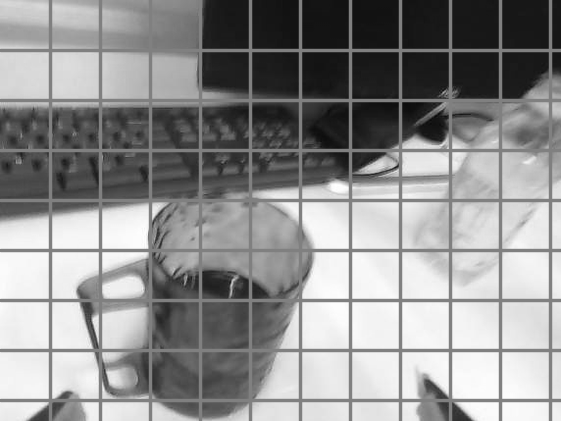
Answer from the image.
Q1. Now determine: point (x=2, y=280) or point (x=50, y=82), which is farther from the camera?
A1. point (x=50, y=82)

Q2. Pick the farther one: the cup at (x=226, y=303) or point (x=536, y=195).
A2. point (x=536, y=195)

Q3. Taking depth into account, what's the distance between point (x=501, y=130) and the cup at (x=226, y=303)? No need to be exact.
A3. 25 cm

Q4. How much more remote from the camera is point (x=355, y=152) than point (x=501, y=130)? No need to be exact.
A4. 14 cm

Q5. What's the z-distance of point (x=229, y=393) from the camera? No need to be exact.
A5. 22 cm

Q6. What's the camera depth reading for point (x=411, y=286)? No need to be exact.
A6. 35 cm

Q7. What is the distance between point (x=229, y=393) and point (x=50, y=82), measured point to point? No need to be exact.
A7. 33 cm

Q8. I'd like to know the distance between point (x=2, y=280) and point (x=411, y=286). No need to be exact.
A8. 29 cm

